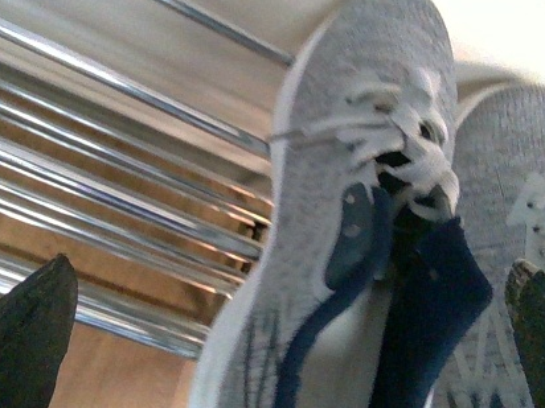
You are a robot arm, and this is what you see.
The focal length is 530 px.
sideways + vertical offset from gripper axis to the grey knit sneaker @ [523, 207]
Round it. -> The in-plane displacement from the gripper axis to the grey knit sneaker @ [523, 207] amounts to 6 inches to the right and 4 inches down.
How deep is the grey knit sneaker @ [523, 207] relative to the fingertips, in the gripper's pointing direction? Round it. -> 6 inches along the approach axis.
